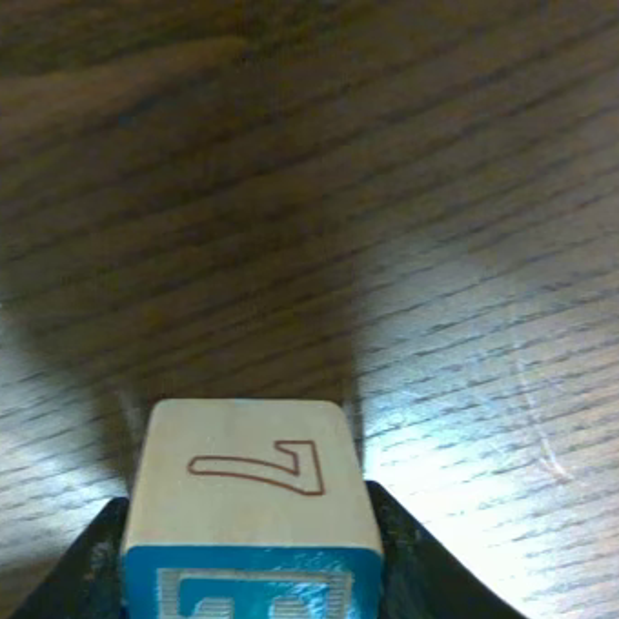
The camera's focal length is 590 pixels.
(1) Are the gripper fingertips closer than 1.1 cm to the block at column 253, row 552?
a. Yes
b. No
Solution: b
